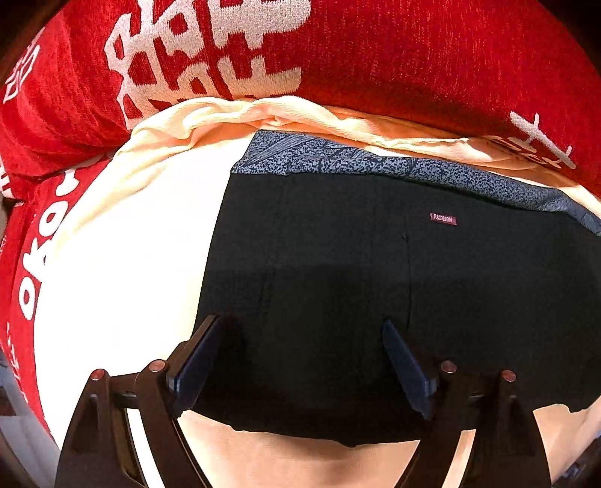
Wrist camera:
Operator: Find the black pants. Give the pixel, then the depth in centimetres.
Robot: <375, 282>, 14.6 centimetres
